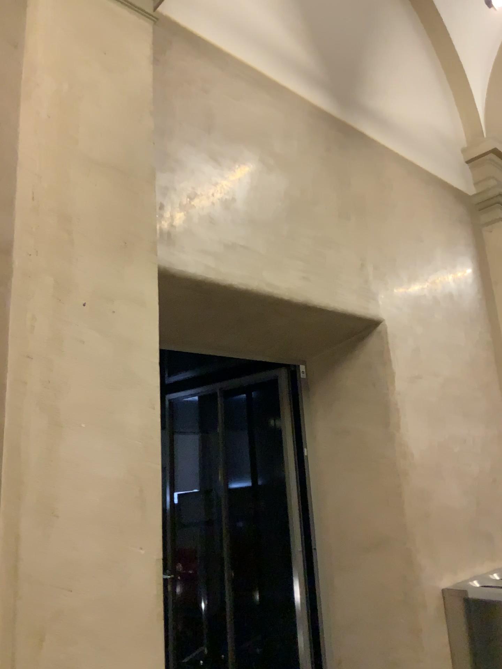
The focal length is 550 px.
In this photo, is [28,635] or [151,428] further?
[151,428]

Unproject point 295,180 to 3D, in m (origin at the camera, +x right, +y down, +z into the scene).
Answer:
(0.29, -0.94, 3.53)

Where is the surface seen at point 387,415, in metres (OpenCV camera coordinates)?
(0.90, 0.58, 3.66)

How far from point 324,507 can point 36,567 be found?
2.35m

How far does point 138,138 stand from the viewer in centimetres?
249

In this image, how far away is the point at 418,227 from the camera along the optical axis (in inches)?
177

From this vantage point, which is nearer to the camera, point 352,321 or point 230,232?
point 230,232

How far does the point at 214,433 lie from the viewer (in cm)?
440

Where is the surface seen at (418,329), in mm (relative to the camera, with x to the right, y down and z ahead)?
(1248, 14, 4105)

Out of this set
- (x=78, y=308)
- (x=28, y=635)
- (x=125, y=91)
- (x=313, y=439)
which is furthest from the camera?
(x=313, y=439)

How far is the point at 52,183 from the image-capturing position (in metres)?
2.14

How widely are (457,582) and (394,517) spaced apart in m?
0.56

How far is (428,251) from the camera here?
4520mm

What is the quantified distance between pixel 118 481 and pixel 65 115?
1450 mm

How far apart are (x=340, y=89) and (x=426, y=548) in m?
3.30

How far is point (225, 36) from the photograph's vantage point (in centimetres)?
336

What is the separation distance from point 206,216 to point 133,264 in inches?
28.3

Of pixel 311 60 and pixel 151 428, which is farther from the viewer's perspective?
pixel 311 60

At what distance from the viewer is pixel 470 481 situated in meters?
4.03

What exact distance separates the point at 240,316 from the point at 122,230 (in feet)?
3.50

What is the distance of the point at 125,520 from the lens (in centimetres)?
201

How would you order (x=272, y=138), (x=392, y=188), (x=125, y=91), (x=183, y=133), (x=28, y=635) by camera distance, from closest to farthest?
(x=28, y=635)
(x=125, y=91)
(x=183, y=133)
(x=272, y=138)
(x=392, y=188)

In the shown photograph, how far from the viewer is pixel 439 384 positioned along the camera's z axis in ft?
13.6
